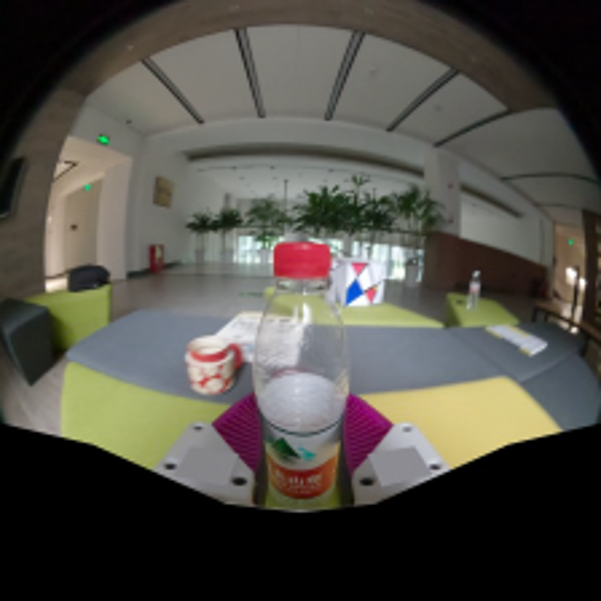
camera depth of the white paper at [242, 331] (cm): 70
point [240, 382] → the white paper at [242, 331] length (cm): 26
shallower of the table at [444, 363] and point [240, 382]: point [240, 382]
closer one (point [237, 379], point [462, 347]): point [237, 379]
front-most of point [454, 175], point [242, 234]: point [454, 175]
